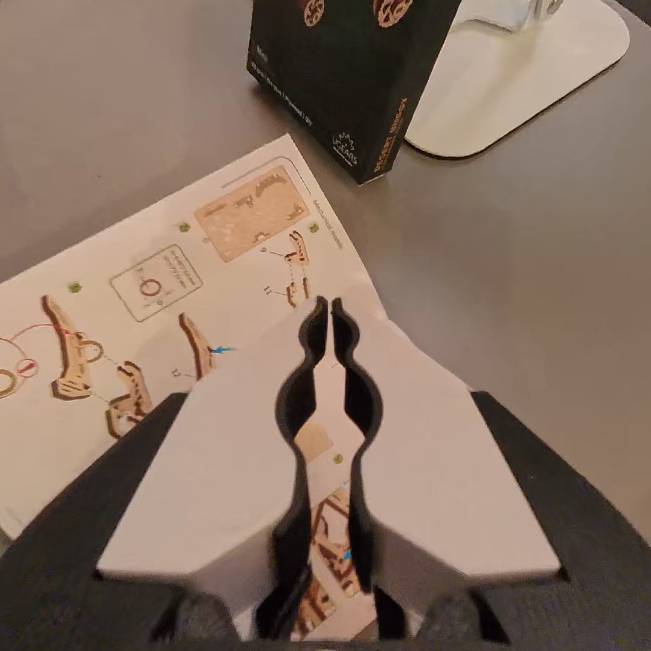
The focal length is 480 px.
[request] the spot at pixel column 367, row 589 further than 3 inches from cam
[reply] yes
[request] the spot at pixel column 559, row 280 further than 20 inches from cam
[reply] no
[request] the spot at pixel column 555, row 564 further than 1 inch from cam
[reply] yes
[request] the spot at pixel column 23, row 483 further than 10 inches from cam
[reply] no
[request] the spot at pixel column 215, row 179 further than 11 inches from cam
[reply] no
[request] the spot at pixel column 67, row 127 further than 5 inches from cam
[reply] yes
